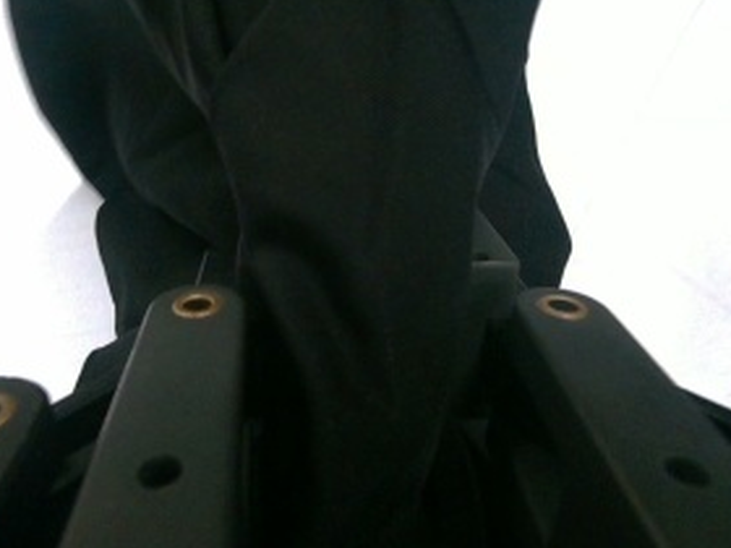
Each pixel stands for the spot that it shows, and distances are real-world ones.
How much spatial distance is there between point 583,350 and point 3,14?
0.226 metres

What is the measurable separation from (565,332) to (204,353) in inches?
1.79

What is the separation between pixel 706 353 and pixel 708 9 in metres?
0.169

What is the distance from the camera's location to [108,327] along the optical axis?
168 millimetres

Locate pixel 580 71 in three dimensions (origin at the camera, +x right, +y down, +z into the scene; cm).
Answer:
(9.0, -8.6, 24.9)

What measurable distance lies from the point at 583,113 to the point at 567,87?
1.3cm

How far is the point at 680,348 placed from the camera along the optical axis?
218 mm

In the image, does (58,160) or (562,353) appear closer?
(562,353)

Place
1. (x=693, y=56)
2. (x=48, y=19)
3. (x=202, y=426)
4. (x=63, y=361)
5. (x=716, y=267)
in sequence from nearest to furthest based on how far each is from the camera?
(x=202, y=426) → (x=48, y=19) → (x=63, y=361) → (x=716, y=267) → (x=693, y=56)

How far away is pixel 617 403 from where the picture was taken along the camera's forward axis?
6.4 centimetres

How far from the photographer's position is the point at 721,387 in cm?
21.7

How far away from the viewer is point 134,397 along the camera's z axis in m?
0.060

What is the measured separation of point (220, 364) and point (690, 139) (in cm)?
25.1

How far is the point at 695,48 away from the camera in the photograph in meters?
0.271

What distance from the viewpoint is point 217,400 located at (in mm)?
60

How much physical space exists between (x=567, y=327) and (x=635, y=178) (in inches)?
7.34

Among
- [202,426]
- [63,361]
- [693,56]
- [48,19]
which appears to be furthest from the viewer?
[693,56]

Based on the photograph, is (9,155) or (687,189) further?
(687,189)

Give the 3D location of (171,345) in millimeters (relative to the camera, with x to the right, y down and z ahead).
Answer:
(-24, 9, 68)

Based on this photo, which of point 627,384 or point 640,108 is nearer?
point 627,384

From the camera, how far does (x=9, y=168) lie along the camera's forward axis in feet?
0.578

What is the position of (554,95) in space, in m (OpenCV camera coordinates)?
(0.077, -0.074, 0.242)

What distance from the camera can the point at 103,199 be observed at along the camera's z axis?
17.7cm
